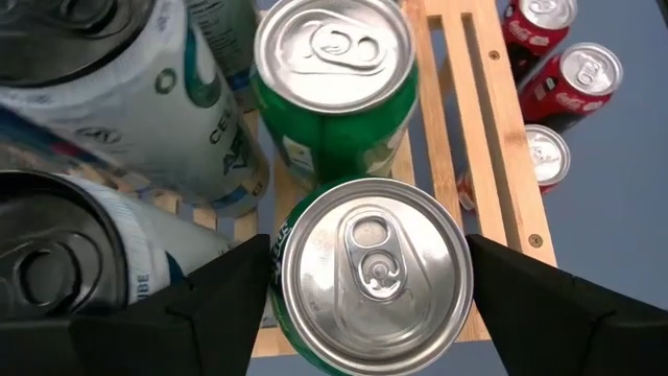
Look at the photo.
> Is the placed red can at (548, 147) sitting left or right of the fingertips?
right
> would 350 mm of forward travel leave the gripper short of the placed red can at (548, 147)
no
